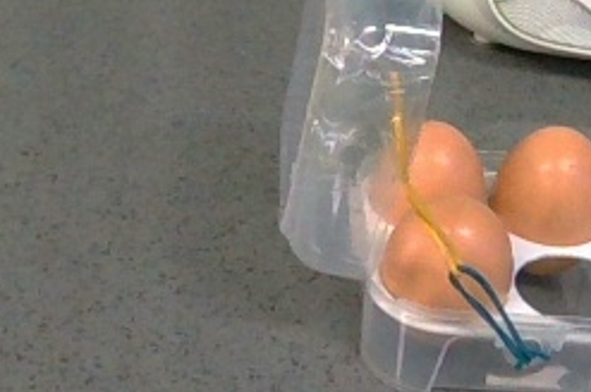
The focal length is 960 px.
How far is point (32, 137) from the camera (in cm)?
44.4
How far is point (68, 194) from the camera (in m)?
0.41
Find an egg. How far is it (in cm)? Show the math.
Location: (551, 194)
Edges: (549, 127), (549, 245)
Apparent span = 245 - 127 = 118 px
Actual span ≈ 4.4 cm
Distance = focal length * actual span / apparent span = 960 * 4.4 / 118 = 35.8 cm
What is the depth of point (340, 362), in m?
0.33
